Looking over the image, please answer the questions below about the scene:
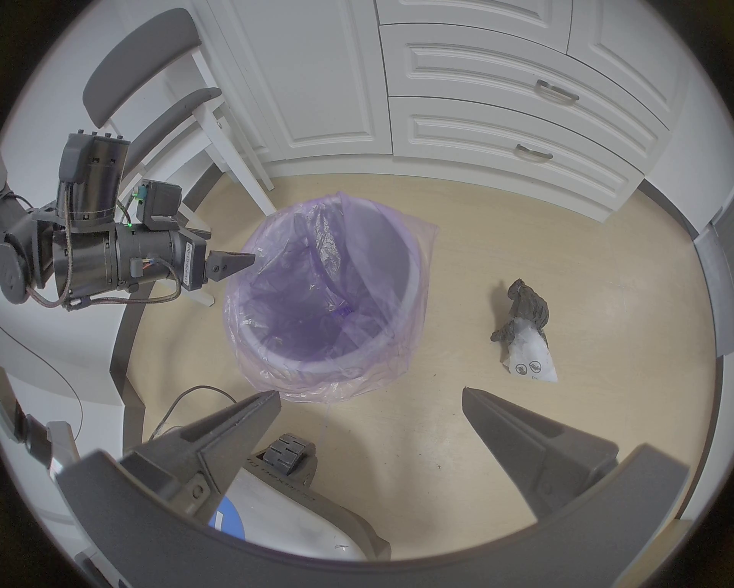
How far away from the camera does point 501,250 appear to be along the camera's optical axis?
1.472ft

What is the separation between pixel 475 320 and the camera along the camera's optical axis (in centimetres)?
39.8

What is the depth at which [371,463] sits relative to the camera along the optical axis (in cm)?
32.3

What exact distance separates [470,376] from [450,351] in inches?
2.65

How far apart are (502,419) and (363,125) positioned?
26.11 inches

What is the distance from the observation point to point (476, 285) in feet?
1.40

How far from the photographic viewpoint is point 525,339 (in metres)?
0.31

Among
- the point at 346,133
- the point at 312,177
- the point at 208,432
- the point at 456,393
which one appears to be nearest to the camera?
the point at 208,432

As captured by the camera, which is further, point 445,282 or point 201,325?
point 201,325

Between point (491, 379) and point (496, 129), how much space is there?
59.5 cm

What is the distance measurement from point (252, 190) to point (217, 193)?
0.76 metres

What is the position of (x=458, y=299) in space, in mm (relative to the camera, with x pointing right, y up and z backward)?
(207, -10, -423)

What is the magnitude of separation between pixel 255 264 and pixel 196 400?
0.52m

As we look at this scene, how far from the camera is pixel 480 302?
410 millimetres

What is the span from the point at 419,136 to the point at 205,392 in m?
0.93

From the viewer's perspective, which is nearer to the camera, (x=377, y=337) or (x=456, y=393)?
(x=377, y=337)

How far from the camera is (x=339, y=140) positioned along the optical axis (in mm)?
521

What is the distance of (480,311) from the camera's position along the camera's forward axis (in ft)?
1.32

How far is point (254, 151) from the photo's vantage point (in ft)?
1.95

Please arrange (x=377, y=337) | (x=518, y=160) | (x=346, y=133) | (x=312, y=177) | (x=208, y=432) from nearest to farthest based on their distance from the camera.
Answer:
1. (x=208, y=432)
2. (x=377, y=337)
3. (x=518, y=160)
4. (x=346, y=133)
5. (x=312, y=177)

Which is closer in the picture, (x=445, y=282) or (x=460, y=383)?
(x=460, y=383)

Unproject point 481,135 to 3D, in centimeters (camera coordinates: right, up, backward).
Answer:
(29.8, 41.4, -38.5)

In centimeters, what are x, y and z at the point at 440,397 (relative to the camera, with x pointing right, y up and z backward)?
(14.6, -20.3, -35.3)
